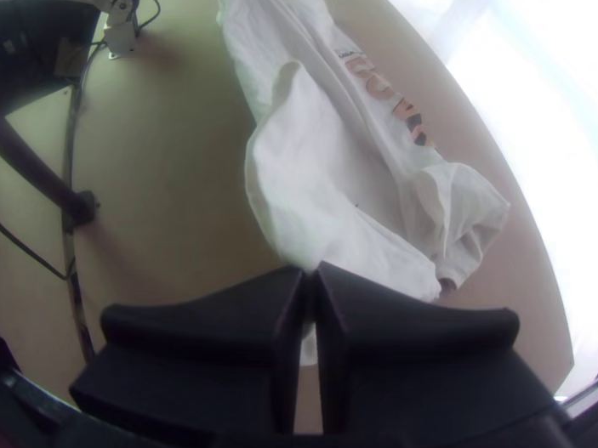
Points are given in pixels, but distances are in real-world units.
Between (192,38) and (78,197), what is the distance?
34.9 cm

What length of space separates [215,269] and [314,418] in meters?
0.212

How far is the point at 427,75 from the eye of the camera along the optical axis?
517mm

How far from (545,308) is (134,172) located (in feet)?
2.370

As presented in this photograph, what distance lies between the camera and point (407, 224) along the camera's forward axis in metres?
0.359

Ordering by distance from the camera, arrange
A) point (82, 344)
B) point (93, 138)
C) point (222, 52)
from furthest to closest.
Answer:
point (222, 52) > point (93, 138) > point (82, 344)

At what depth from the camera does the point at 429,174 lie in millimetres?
321

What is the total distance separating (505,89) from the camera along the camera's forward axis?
592 millimetres

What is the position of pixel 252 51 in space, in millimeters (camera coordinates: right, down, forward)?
(-61, -211, 313)

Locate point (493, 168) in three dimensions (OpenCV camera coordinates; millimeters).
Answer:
(375, -97, 466)

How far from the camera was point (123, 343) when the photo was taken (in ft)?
0.135

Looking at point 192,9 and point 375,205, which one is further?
point 192,9

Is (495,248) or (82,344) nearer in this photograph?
(82,344)

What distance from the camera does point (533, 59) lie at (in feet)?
1.531

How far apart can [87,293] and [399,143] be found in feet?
1.541

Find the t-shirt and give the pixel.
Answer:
(312, 167)

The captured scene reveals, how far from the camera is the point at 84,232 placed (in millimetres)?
302

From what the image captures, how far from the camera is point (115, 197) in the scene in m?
0.325
